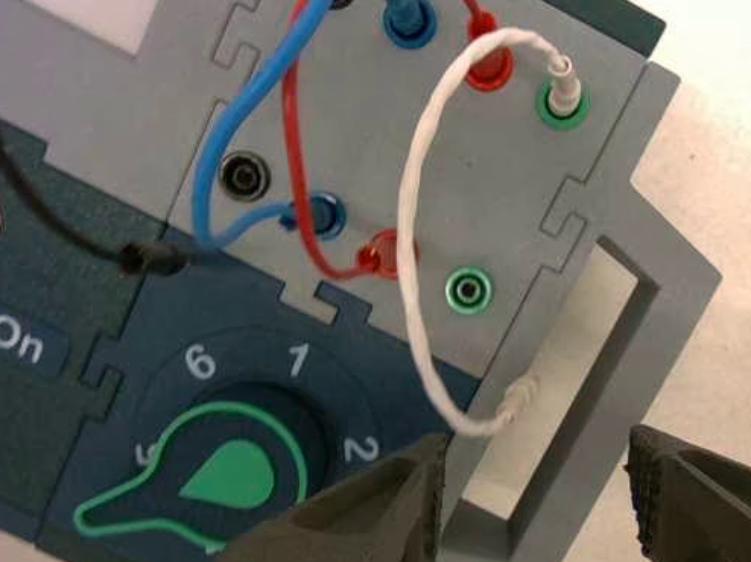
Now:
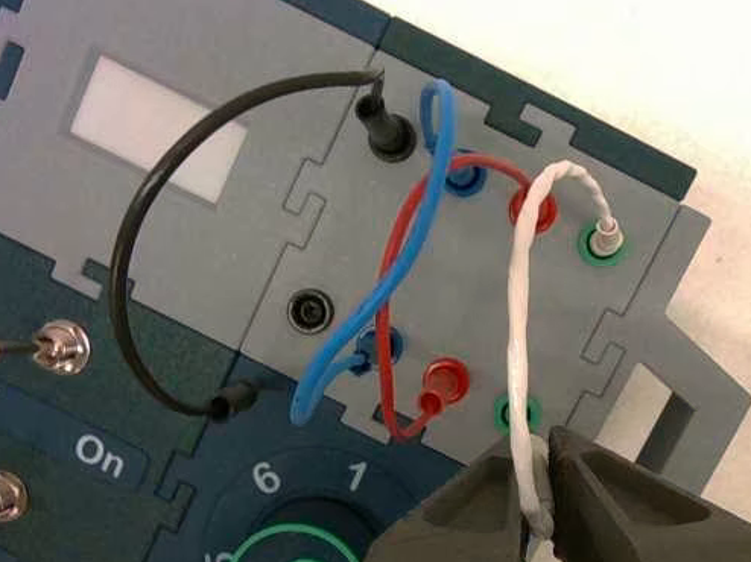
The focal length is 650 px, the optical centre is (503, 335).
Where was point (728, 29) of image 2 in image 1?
out of view
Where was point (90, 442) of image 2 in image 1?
[4, 324]
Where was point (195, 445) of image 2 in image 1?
[122, 326]
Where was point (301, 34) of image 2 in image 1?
out of view
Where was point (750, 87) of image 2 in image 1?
out of view
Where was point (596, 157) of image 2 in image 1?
[555, 5]
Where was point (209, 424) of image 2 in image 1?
[135, 301]
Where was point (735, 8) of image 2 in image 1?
out of view
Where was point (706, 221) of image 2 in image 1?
[675, 79]
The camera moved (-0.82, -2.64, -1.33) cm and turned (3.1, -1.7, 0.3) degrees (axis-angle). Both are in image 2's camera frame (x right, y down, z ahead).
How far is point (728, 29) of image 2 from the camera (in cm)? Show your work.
Match in image 1: out of view, so can't triangulate
Depth ~ 26.2 cm
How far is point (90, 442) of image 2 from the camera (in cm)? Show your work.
Match in image 1: (4, 324)
Lens distortion: small
Without the rotation = (4, 324) rotated by (-3.1, 1.7, -0.3) degrees = (34, 362)
Parallax in y = 362 - 442 = -80 px
Pixels from centre = 362 - 335 = 27 px
Depth = (focal length * move down - pixels from centre * move ahead) / parallax = (650 * (-2.64) - 27 * (-1.33)) / (-80) = (-1716 - (-35.91)) / (-80) = -1680.09 / (-80) = 21.0 cm
